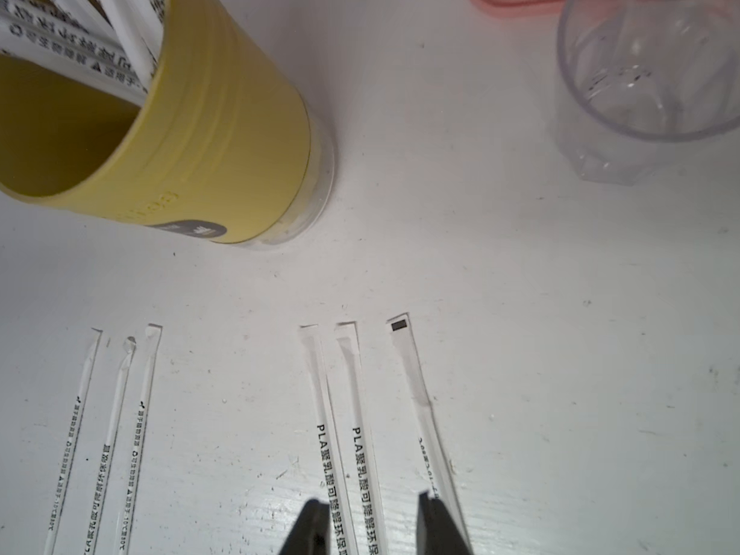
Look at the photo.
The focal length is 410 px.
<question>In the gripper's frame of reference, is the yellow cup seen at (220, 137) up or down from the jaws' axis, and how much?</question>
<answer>6.4 cm up</answer>
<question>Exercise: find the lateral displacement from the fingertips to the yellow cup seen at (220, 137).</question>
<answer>6.5 cm left</answer>
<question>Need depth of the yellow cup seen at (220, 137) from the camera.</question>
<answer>approximately 17.4 cm</answer>
